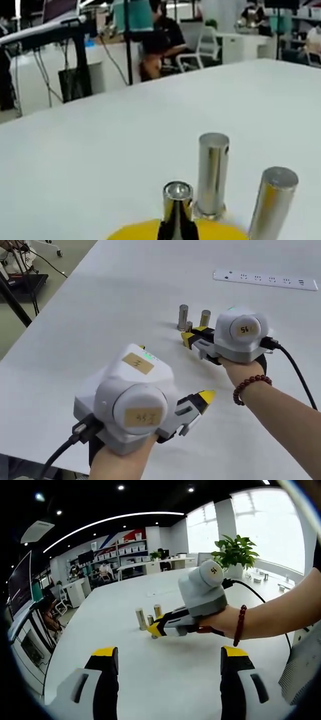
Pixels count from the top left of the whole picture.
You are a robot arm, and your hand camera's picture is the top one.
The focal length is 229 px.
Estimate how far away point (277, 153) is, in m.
0.23
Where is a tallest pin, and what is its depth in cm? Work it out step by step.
Pixel: (211, 172)
Opposite edges: (197, 174), (225, 176)
Size in pixels = √((225 − 197)² + (176 − 174)²) = 28 px
Real size ≈ 1.9 cm
Distance = focal length × real size ÷ size in pixels = 229 × 1.9 ÷ 28 = 15.5 cm
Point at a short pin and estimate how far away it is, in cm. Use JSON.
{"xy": [177, 217], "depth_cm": 10.3}
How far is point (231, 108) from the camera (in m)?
0.36
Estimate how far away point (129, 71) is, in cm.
174.7
